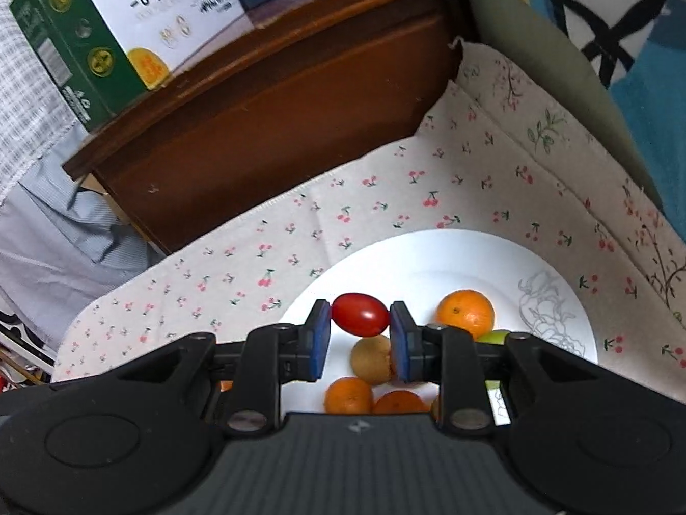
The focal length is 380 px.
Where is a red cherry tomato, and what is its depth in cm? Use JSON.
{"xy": [361, 315], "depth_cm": 14.3}
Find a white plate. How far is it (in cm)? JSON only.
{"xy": [418, 267], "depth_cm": 25.5}
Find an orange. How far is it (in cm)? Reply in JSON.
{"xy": [466, 308], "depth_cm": 19.4}
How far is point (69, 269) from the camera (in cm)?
54.5
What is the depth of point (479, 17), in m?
0.287
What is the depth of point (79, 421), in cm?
4.5
